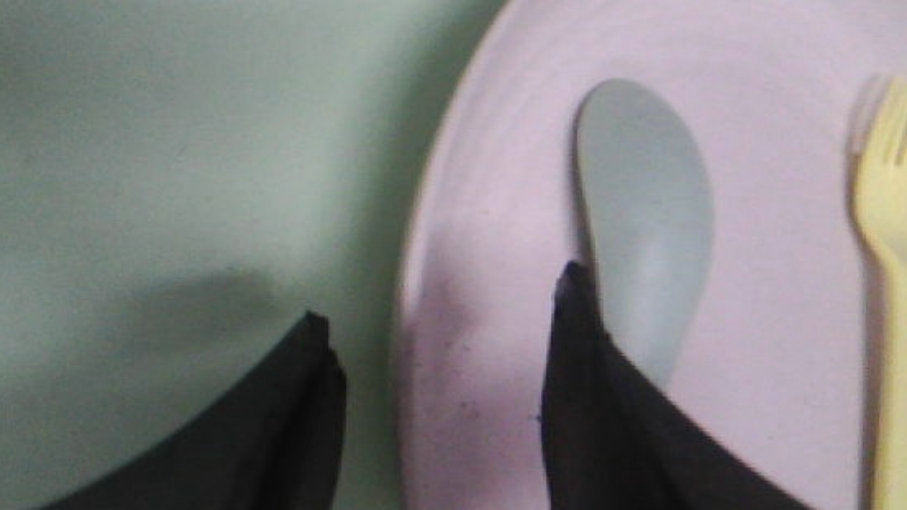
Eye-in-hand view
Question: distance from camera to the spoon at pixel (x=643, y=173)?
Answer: 17.3 cm

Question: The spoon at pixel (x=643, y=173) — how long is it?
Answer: 6.4 cm

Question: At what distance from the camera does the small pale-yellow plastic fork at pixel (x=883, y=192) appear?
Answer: 23.7 cm

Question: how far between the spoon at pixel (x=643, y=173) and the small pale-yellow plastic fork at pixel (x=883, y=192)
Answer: 10.5 cm

